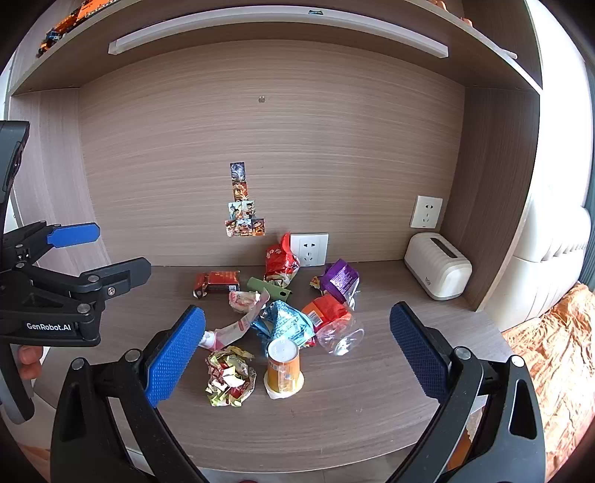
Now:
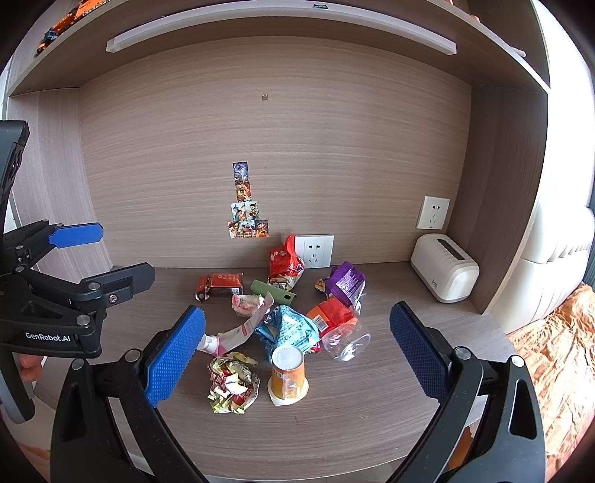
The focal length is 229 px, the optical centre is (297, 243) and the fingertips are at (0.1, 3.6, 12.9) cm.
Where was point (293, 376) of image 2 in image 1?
[288, 368]
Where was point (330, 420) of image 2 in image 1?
[326, 412]
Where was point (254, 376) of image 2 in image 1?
[251, 370]
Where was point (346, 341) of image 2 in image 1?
[341, 336]
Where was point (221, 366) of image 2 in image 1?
[219, 359]
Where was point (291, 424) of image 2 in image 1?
[288, 417]
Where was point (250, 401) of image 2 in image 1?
[246, 394]
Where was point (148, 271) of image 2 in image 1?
[145, 266]
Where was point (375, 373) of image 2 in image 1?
[370, 366]
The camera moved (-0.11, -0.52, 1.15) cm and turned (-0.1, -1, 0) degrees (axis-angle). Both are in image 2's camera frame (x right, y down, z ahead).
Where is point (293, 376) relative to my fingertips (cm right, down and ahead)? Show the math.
In image 1: (288, 368)
Lens distortion: too large to triangulate
Depth ≈ 23.1 cm
Right of the camera ≈ -0.5 cm
Down from the camera ≈ 15.3 cm
From the fingertips = (right, down, depth) - fingertips = (-0.5, 15.3, 23.1) - (0.1, 3.6, 12.9) = (-0.6, 11.7, 10.2) cm
Is that point where the fingertips would close? no
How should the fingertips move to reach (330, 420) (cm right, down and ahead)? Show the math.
In image 1: (326, 412)
Lens distortion: too large to triangulate
Depth ≈ 23.5 cm
Right of the camera ≈ 4.4 cm
Down from the camera ≈ 23.5 cm
From the fingertips = (right, down, depth) - fingertips = (4.4, 23.5, 23.5) - (0.1, 3.6, 12.9) = (4.3, 19.9, 10.6) cm
Is that point where the fingertips would close? no
